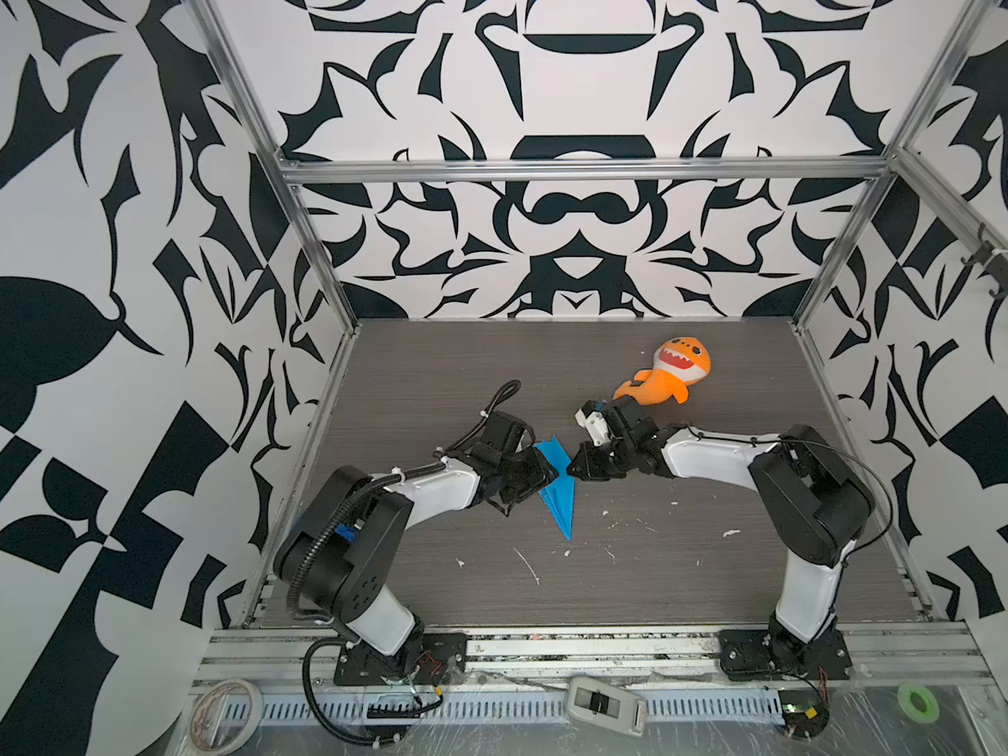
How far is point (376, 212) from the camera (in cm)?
105.2
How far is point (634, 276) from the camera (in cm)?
119.3
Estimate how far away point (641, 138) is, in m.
0.920
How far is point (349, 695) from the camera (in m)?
0.725
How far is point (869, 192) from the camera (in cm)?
99.5
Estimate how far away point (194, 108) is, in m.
0.776
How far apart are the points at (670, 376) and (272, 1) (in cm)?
96.8
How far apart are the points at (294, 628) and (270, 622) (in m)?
0.047
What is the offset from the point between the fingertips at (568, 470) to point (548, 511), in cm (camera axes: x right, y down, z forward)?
-3.9, 7.4, -2.6
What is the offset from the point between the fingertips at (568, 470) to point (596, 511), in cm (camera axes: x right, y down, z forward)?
5.4, 7.5, -2.2
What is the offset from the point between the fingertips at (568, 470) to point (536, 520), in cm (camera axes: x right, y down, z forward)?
-6.2, 9.0, -2.9
